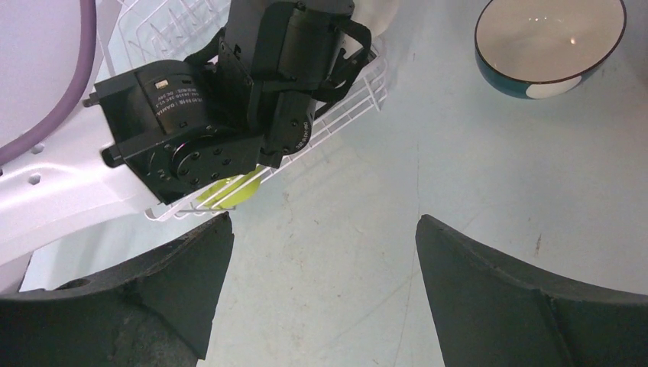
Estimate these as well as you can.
Input: how far is the teal bowl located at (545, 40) off the gripper centerline, left or right? [centimetres] Just the number. Positive means right.
Output: 22.6
Input: Along the gripper's pointing direction, would the teal bowl lie beyond a 10 cm advance? Answer yes or no.
Output: Yes.
